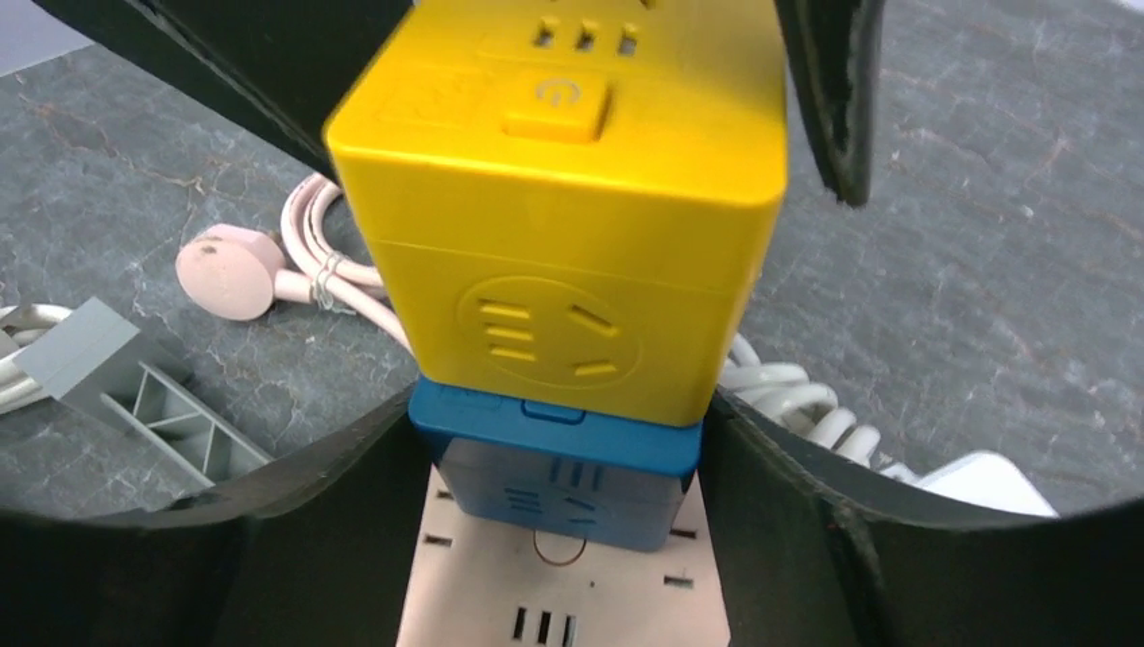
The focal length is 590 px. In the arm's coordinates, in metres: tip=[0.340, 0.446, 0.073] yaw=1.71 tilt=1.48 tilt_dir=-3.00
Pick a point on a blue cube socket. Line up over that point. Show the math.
Blue cube socket: pixel (549, 468)
Where the gripper would land: (562, 390)
Offset right in the image ≈ -0.003 m
Offset up in the image ≈ -0.028 m
Image right, in the arm's axes = (cos(yaw), sin(yaw)) = (cos(1.71), sin(1.71)) = (-0.139, 0.990)
Image up, in the arm's axes = (-sin(yaw), cos(yaw)) = (-0.990, -0.139)
Move = offset right × image right + offset up × image up = -0.003 × (-0.139, 0.990) + (-0.028) × (-0.990, -0.139) = (0.028, 0.001) m
Goal = tip + move = (0.340, 0.446) + (0.028, 0.001) = (0.368, 0.447) m
Distance to move = √(0.028² + 0.001²) = 0.028 m
Lined up already (within 0.02 m)? 0.028 ≥ 0.02, so no
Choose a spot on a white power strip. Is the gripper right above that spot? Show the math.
White power strip: pixel (490, 599)
Where the gripper would land: (562, 390)
Offset right in the image ≈ -0.020 m
Offset up in the image ≈ -0.044 m
Image right, in the arm's axes = (cos(yaw), sin(yaw)) = (cos(1.71), sin(1.71)) = (-0.139, 0.990)
Image up, in the arm's axes = (-sin(yaw), cos(yaw)) = (-0.990, -0.139)
Move = offset right × image right + offset up × image up = -0.020 × (-0.139, 0.990) + (-0.044) × (-0.990, -0.139) = (0.046, -0.014) m
Goal = tip + move = (0.340, 0.446) + (0.046, -0.014) = (0.386, 0.432) m
Distance to move = √(0.046² + (-0.014)²) = 0.048 m
Lined up (within 0.02 m)? 0.048 ≥ 0.02, so no
